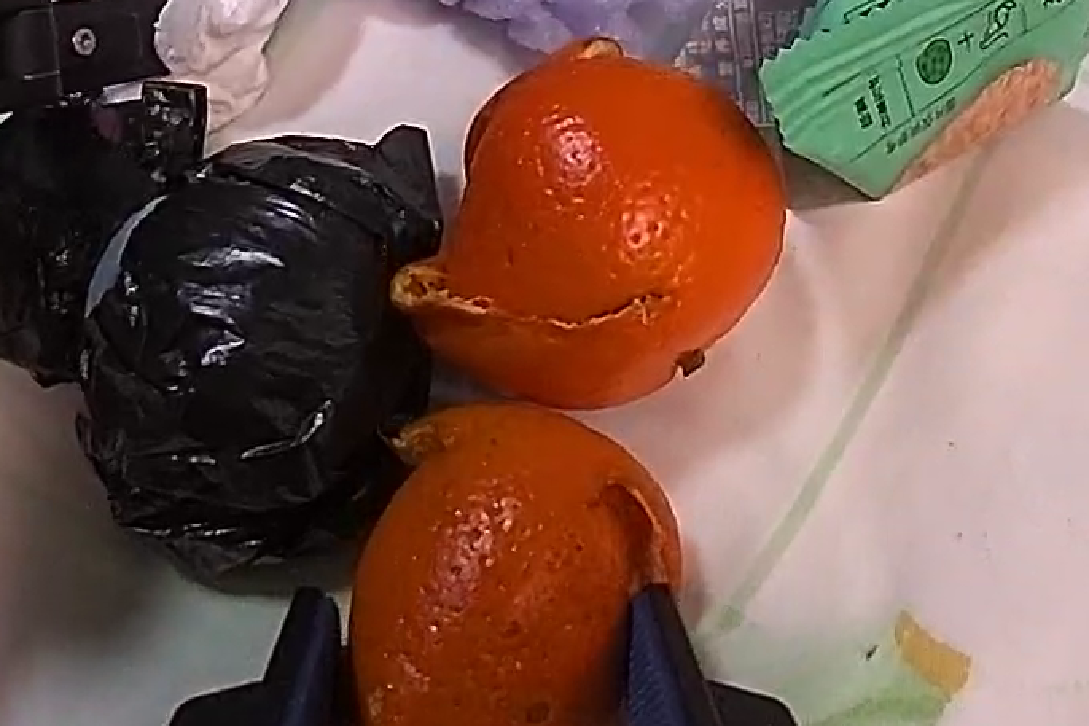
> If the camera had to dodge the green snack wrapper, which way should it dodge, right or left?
left
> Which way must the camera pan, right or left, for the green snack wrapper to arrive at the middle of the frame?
right
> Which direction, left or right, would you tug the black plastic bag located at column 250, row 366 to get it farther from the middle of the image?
left
